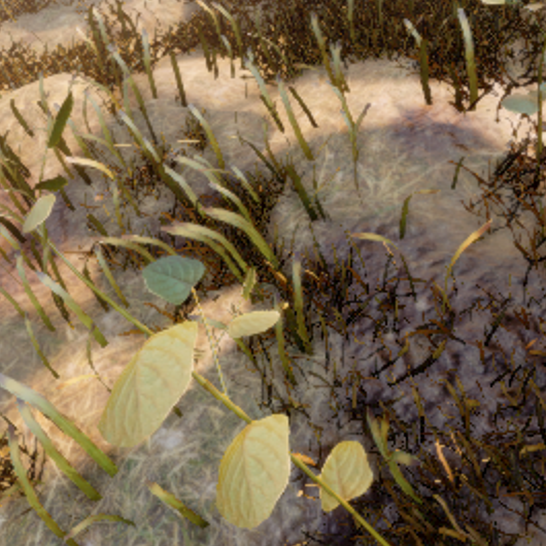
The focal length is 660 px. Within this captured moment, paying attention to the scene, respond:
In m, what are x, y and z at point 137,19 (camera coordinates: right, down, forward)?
(-2.45, -4.62, 11.43)

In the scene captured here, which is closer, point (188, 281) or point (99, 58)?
point (188, 281)

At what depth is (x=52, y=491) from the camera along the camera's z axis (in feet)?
17.1

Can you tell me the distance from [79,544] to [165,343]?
301 cm

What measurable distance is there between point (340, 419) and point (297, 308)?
790 millimetres

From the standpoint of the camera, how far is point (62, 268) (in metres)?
7.09

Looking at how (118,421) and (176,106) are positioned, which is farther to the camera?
(176,106)

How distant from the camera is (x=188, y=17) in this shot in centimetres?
1163

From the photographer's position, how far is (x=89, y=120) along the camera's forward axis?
29.2 ft

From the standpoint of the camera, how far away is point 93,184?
25.8 ft

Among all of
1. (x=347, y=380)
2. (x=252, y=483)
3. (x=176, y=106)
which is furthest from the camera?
(x=176, y=106)

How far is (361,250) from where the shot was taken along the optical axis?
5.63 meters

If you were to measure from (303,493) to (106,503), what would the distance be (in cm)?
150

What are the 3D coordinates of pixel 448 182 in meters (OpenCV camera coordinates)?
(1.63, -0.87, 6.00)

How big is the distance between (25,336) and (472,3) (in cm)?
622

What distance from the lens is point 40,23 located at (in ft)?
42.0

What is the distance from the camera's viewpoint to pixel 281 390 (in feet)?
16.2

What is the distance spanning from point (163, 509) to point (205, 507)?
0.99 ft

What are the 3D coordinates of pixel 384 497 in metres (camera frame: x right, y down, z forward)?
(0.71, 1.36, 4.38)

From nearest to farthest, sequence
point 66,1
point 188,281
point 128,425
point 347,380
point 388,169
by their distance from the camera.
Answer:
point 128,425
point 188,281
point 347,380
point 388,169
point 66,1

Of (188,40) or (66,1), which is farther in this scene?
(66,1)

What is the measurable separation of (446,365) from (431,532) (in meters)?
1.12

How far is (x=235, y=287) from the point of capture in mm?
5855
